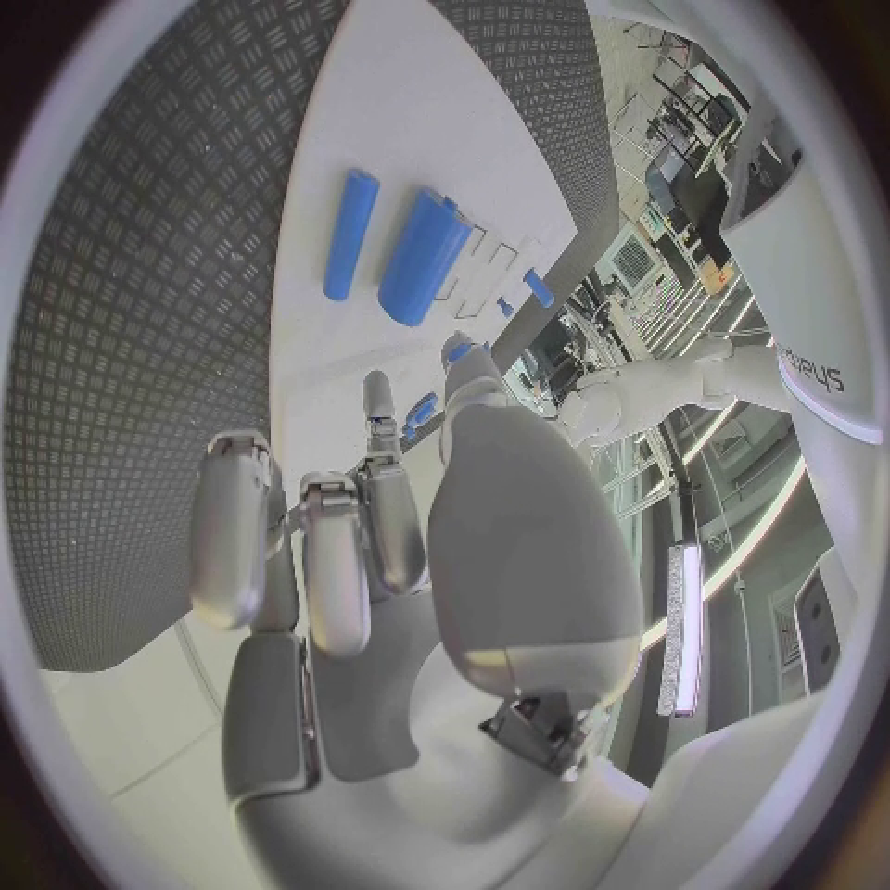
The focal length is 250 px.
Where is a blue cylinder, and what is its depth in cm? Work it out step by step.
Location: (434, 232)
Endpoints: (398, 322), (449, 199)
Apparent size = sqrt((449 - 398)**2 + (322 - 199)**2) = 133 px
Physical size ~ 6.6 cm
Distance = focal length * physical size / apparent size = 250 * 6.6 / 133 = 12.4 cm
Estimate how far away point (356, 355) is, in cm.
18.7
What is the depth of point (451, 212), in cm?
10.8
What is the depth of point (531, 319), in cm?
51.6
